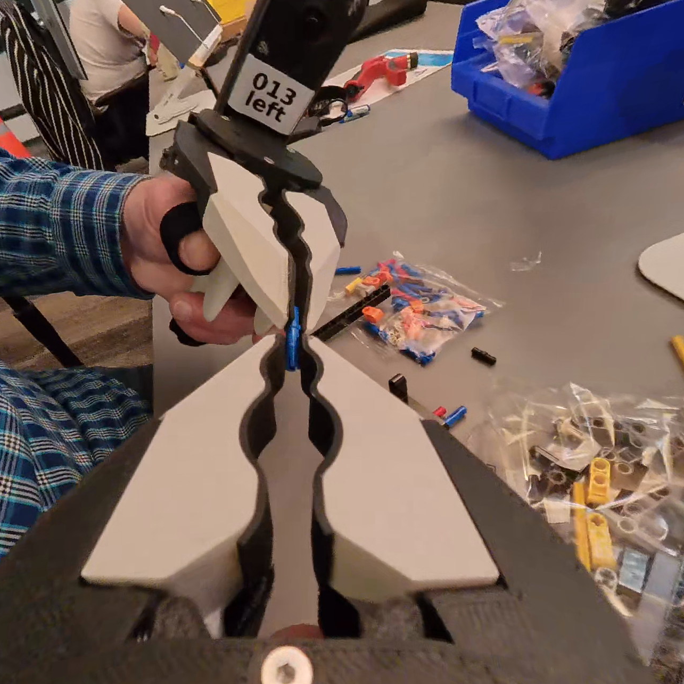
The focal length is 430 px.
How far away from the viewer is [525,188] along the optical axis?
1.409ft

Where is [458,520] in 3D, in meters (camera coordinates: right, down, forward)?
(0.019, 0.031, 0.073)

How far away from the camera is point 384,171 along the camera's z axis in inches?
20.33

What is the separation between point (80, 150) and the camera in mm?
1809

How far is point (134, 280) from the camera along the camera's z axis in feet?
0.907

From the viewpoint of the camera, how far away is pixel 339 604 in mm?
190

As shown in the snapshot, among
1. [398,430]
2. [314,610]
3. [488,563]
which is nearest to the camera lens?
[488,563]

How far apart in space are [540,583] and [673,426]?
0.690 feet

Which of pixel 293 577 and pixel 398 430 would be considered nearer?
pixel 398 430

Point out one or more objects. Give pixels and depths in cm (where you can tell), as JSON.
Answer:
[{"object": "grey table", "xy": [555, 211], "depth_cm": 39.4}, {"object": "small blue plastic connector pin", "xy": [292, 338]}]

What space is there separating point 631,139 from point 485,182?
13.4 centimetres

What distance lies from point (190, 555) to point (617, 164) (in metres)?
0.485

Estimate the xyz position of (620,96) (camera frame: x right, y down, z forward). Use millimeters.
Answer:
(234, -206, 424)

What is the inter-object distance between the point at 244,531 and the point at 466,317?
26.8 cm

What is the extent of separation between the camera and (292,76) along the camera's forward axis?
0.234 meters

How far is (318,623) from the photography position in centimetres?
18.5

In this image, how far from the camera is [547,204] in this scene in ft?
1.321
